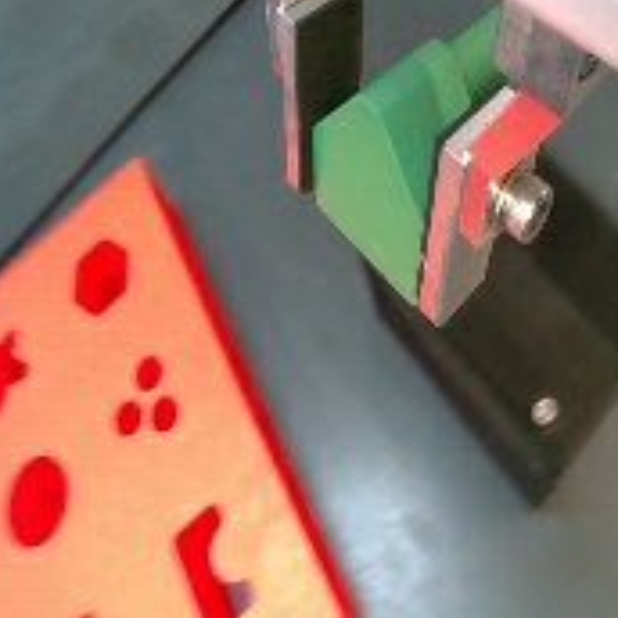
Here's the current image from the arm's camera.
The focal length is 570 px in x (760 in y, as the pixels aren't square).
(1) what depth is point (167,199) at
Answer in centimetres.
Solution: approx. 37.8 centimetres
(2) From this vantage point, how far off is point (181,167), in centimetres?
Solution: approx. 39.6 centimetres
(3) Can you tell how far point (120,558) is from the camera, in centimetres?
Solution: approx. 27.6 centimetres
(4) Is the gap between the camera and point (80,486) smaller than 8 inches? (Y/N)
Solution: N
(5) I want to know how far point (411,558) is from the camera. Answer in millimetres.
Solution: approx. 289 millimetres
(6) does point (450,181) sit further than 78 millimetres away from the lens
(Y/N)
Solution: Y
